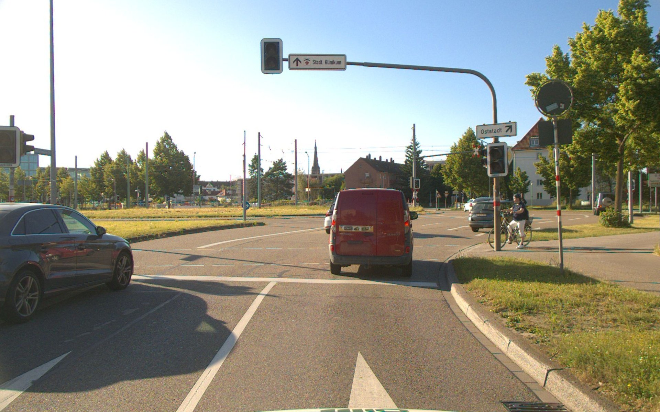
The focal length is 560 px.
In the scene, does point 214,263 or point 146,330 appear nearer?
point 146,330

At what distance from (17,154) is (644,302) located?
45.9ft

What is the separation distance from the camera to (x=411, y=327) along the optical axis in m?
6.87

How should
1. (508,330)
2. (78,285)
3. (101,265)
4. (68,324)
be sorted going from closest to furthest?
(508,330) → (68,324) → (78,285) → (101,265)

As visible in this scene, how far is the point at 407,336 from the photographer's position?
21.0 feet

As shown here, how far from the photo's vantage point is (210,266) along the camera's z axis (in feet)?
40.8

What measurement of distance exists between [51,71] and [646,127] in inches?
1009

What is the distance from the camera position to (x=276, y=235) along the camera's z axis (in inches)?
905

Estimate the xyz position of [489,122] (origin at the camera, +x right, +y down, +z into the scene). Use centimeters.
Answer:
(473, -234, 1703)

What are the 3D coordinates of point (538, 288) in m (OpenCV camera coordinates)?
(3.05, 1.23, 8.34)

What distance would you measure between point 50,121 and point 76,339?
51.9ft

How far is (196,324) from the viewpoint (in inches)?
268

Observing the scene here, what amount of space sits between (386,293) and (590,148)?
1979 cm

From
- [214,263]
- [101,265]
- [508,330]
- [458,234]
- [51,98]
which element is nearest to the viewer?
[508,330]

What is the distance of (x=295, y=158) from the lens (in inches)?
2825

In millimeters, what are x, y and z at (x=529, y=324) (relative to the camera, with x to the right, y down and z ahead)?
(2205, 1325, 6305)

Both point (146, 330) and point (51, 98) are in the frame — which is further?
point (51, 98)

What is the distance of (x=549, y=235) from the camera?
21.2 meters

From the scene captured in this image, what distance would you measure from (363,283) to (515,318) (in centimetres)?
399

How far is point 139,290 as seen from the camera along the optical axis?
9.22 meters

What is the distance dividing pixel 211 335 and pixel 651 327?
16.4 ft

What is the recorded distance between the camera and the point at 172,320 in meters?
7.15

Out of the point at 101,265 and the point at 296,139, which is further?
the point at 296,139
